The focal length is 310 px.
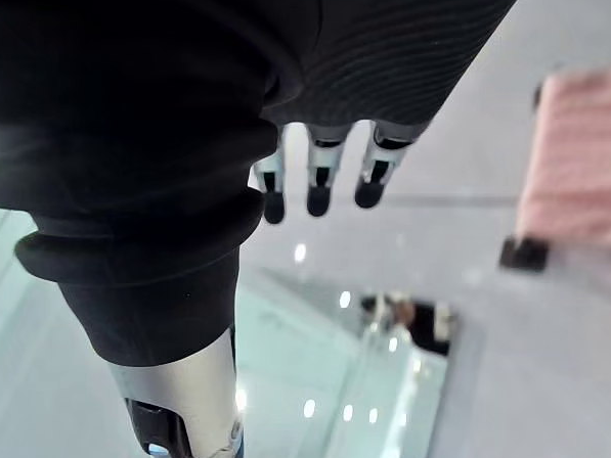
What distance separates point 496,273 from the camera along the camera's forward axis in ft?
1.60

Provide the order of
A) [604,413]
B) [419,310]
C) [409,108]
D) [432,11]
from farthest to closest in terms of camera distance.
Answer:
[419,310] > [604,413] > [409,108] > [432,11]

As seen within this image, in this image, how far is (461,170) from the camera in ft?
1.94

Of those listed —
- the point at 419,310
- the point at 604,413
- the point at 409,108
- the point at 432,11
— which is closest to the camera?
the point at 432,11

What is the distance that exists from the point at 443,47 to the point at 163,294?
7.4 cm

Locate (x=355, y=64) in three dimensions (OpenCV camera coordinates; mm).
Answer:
(10, -34, 67)

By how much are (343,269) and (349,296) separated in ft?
0.19

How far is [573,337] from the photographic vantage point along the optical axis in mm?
412

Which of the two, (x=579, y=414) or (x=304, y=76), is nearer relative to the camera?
(x=304, y=76)

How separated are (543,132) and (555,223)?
0.15 meters

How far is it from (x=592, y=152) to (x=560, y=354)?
0.28 m

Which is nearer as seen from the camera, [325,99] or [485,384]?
[325,99]

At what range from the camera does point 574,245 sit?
0.46 m

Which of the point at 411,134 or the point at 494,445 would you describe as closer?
the point at 411,134

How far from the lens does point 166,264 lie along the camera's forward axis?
54 millimetres

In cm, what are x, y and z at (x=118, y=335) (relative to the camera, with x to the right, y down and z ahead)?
(-3.8, 2.2, 6.0)

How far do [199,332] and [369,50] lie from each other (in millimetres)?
68

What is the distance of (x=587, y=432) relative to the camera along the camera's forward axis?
36.5 centimetres

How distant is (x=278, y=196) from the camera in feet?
0.51

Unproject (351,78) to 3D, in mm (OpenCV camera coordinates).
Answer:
(10, -33, 71)

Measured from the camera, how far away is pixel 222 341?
0.239 feet

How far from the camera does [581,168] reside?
0.44 metres

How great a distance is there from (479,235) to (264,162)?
1.639ft
